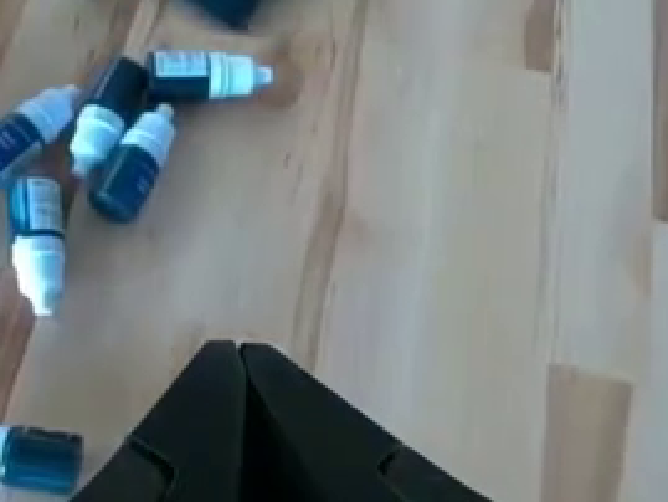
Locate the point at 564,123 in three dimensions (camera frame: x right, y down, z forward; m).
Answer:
(0.093, -0.053, 0.356)

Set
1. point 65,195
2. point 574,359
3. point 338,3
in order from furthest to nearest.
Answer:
point 338,3, point 574,359, point 65,195

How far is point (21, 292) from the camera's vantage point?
268 mm

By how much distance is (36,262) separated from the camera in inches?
10.16

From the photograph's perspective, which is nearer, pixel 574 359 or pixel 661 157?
pixel 574 359

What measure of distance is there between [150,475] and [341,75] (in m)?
0.286

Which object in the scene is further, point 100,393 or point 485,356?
point 485,356

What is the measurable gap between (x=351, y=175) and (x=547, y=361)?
0.325 ft

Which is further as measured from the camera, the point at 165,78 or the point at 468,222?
the point at 468,222

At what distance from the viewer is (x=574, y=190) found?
1.132 ft

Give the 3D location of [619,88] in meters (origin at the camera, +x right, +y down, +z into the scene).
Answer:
(0.118, -0.069, 0.371)

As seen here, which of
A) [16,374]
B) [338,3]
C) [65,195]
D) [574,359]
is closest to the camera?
[16,374]

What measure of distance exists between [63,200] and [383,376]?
0.433 feet

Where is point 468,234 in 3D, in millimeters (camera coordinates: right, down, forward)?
(49, -6, 324)

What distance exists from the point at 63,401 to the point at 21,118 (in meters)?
0.102

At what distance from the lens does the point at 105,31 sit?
316 mm

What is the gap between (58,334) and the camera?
10.49 inches

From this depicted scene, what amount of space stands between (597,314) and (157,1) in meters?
0.212

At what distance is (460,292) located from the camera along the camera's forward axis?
31.4cm

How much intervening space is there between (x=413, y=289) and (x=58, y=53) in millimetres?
166

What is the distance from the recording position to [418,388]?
0.968ft

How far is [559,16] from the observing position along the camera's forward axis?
37.8 centimetres

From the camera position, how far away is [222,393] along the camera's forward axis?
0.087 m
